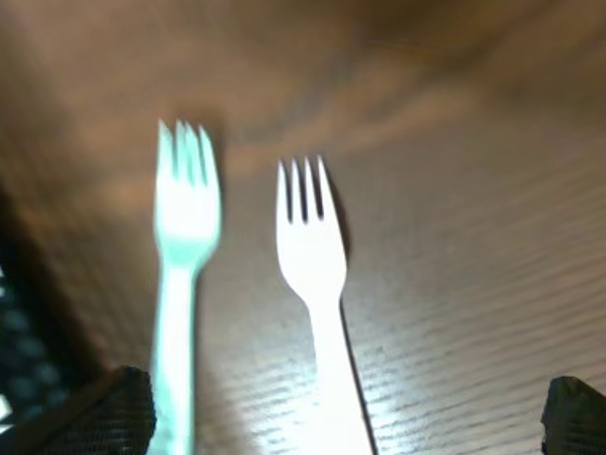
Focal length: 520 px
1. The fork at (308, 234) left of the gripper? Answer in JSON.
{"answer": true}
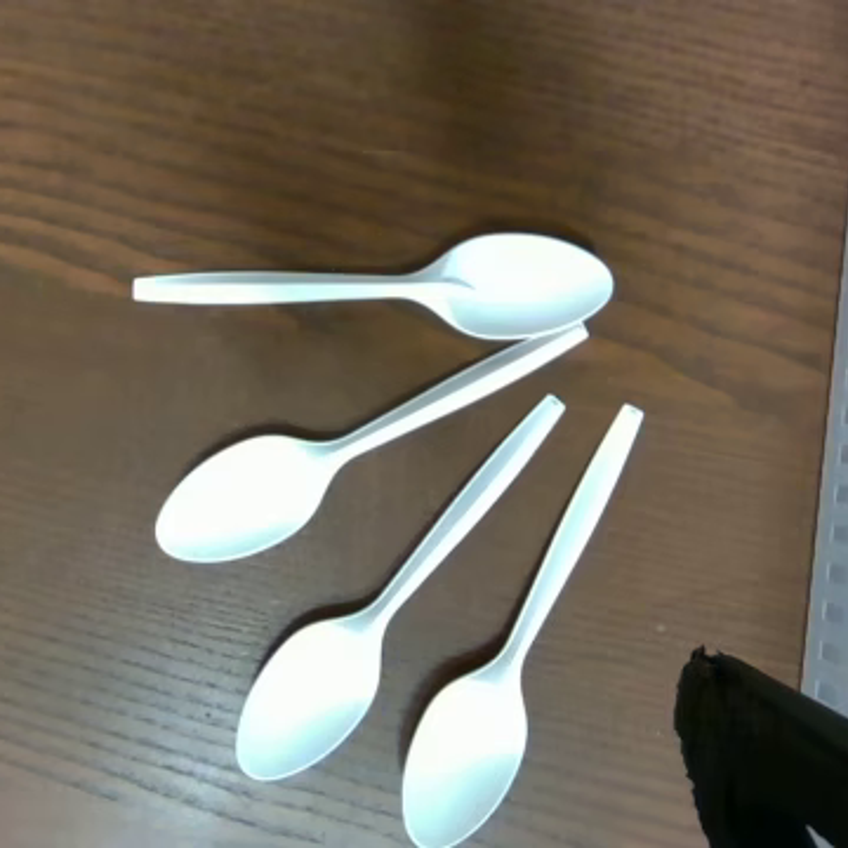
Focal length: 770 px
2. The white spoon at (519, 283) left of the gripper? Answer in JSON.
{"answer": false}
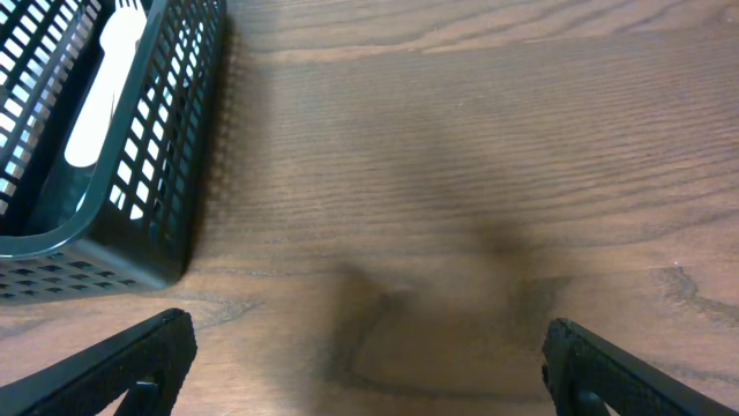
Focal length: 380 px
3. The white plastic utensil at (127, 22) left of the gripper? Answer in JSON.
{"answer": true}
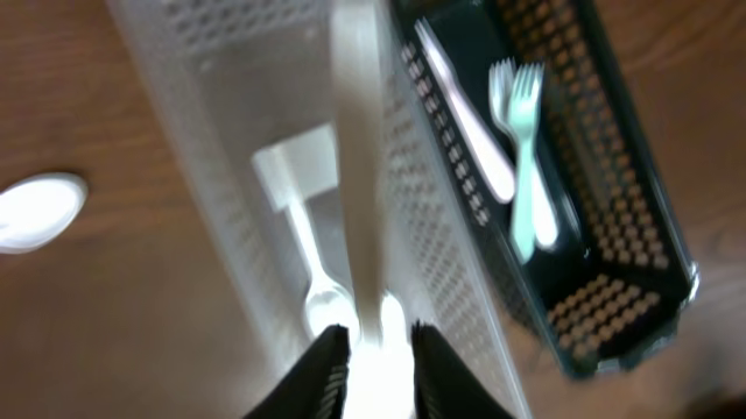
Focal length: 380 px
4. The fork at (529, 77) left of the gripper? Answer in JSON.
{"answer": false}
